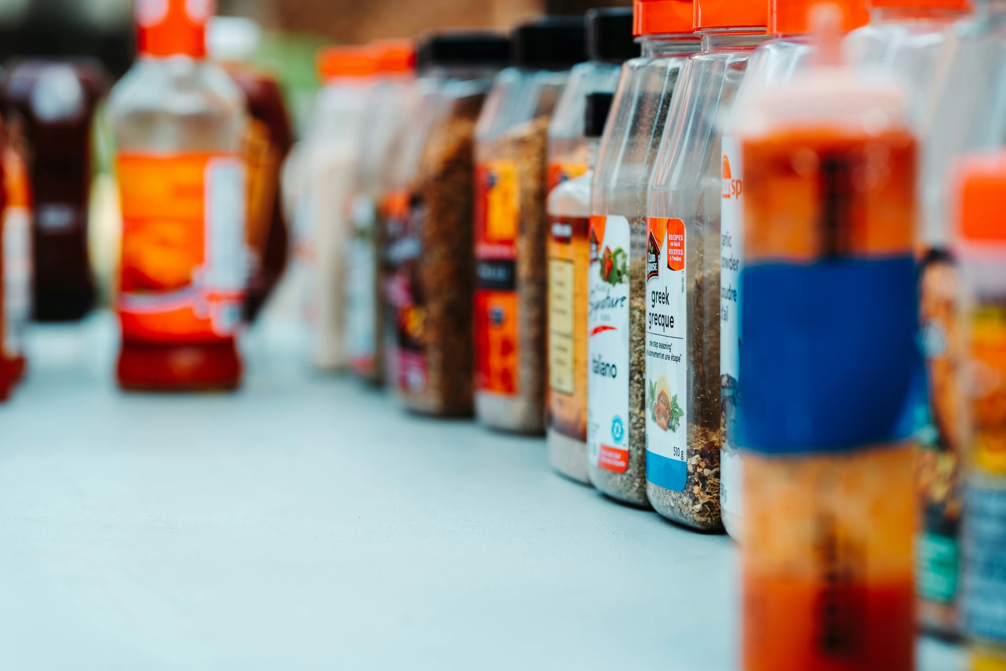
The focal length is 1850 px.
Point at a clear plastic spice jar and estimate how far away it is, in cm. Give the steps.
Pixel: (573, 237)
Edges: (558, 467), (593, 12)
Span in pixels = √((593 - 558)² + (467 - 12)²) = 456 px
True span ≈ 16.8 cm
Depth = focal length × true span / span in pixels = 1850 × 16.8 / 456 = 68.2 cm
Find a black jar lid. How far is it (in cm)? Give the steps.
Pixel: (463, 49)
Edges: (417, 50), (509, 47)
Span in pixels = √((509 - 417)² + (50 - 47)²) = 92 px
True span ≈ 4.0 cm
Depth = focal length × true span / span in pixels = 1850 × 4.0 / 92 = 80.4 cm
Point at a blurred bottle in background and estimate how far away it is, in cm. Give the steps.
Pixel: (257, 152)
Edges: (242, 19), (254, 318)
Span in pixels = √((254 - 242)² + (318 - 19)²) = 299 px
True span ≈ 16.4 cm
Depth = focal length × true span / span in pixels = 1850 × 16.4 / 299 = 101.5 cm
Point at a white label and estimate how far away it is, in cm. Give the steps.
Pixel: (728, 315)
Edges: (728, 511), (731, 137)
Span in pixels = √((731 - 728)² + (511 - 137)²) = 374 px
True span ≈ 11.6 cm
Depth = focal length × true span / span in pixels = 1850 × 11.6 / 374 = 57.4 cm
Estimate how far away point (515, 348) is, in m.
0.742
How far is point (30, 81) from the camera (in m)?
1.069
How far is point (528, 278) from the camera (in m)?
0.738
